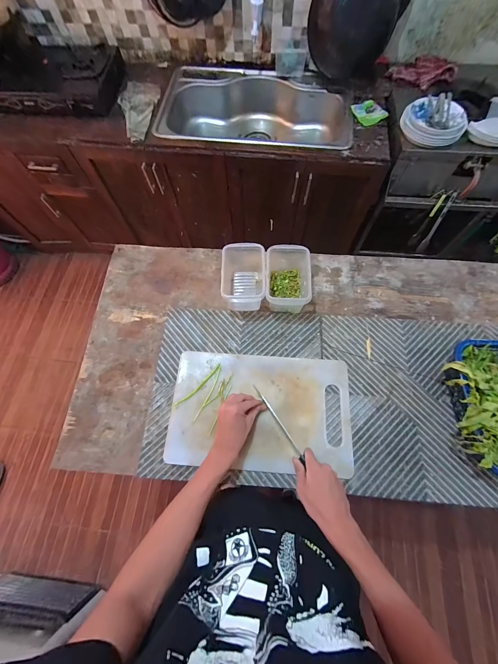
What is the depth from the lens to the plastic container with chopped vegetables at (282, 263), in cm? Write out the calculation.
Opposite edges: (288, 244), (288, 312)
Real size parallel to the image plane ≈ 17.1 cm
Apparent size = 312 − 244 = 68 px
Focal length ≈ 270 px
Distance = focal length × real size ÷ apparent size = 270 × 17.1 ÷ 68 = 67.9 cm
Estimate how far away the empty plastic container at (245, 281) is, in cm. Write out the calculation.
Opposite edges: (243, 243), (242, 311)
Real size parallel to the image plane ≈ 17.7 cm
Apparent size = √((243 − 242)² + (311 − 243)²) = 68 px
Distance = focal length × real size ÷ apparent size = 270 × 17.7 ÷ 68 = 70.3 cm
